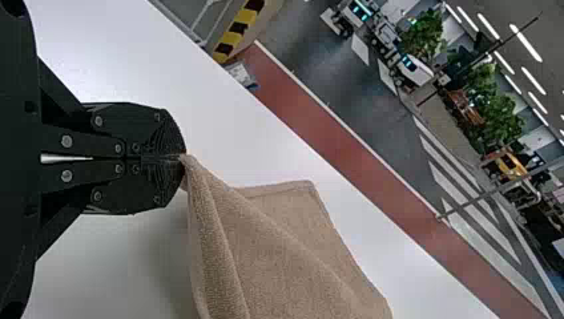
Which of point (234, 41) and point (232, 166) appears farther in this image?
point (234, 41)

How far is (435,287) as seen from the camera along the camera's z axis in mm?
524

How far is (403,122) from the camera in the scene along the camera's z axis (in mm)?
5221

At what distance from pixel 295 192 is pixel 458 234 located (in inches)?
152.06

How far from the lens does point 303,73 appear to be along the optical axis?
329.1 centimetres

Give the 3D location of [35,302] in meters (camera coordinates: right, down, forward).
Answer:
(-0.156, 0.091, 0.181)

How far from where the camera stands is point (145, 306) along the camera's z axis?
0.218 meters

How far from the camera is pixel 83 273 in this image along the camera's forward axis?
0.671 feet

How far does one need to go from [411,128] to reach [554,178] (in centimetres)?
395.0

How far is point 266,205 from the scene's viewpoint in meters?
0.353

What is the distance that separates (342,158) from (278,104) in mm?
756

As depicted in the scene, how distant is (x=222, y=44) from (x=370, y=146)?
202.4 centimetres

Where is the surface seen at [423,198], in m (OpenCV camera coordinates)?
(1.694, 0.485, 3.434)

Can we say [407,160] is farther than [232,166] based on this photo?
Yes

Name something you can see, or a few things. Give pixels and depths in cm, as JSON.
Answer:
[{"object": "towel", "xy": [266, 246], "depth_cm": 29.9}]

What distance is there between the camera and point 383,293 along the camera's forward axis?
416 mm

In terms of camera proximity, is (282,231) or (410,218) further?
(410,218)

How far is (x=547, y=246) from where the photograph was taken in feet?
20.449
